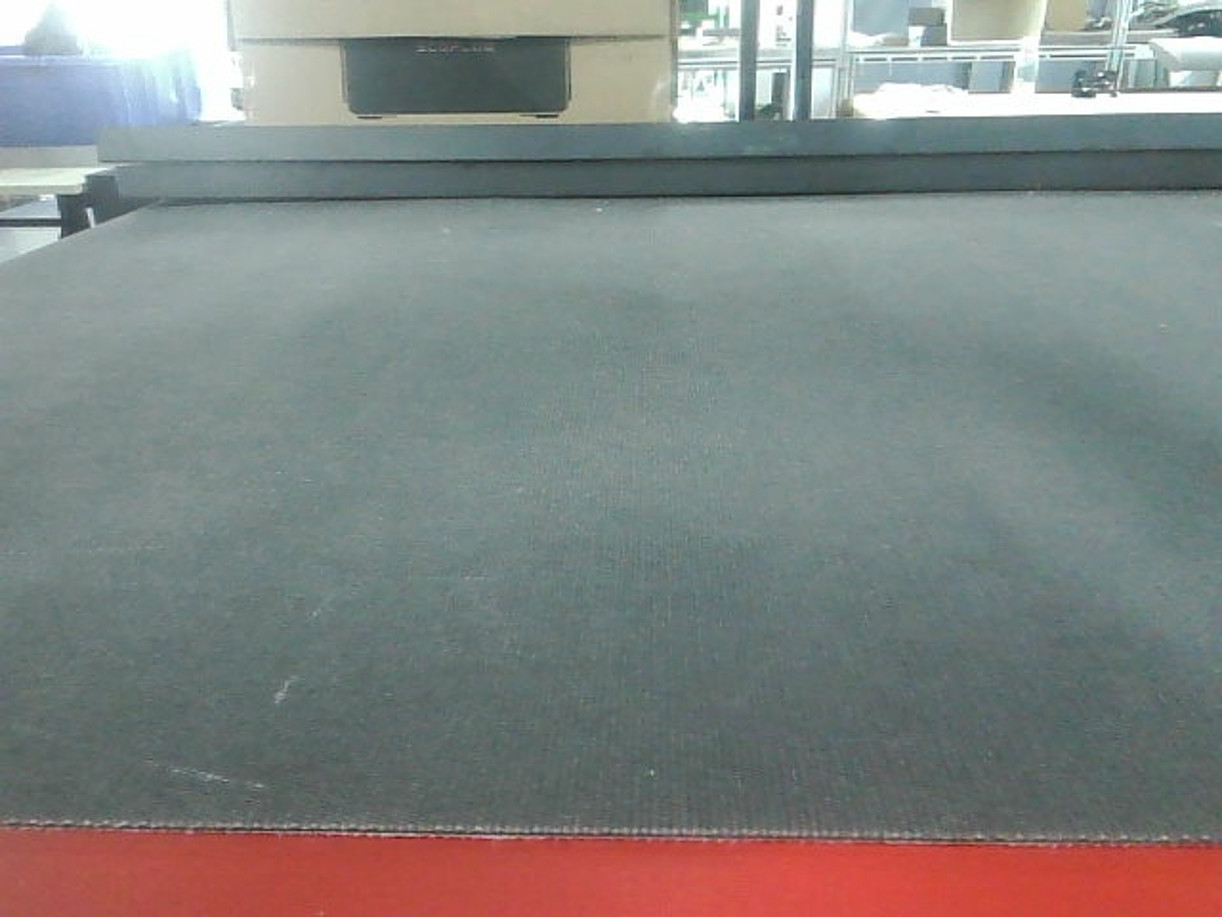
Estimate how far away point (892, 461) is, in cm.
43.2
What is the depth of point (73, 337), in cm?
63.9
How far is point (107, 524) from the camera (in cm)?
38.7
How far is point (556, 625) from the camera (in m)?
0.32
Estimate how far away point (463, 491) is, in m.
0.41
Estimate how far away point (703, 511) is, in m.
0.39
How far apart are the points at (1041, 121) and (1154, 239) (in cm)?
24.6
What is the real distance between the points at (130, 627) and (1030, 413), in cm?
41.9
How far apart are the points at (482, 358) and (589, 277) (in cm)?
19.8
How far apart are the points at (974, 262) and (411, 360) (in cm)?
46.8
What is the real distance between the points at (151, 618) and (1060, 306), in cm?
59.4
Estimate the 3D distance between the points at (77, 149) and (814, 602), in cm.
189.1
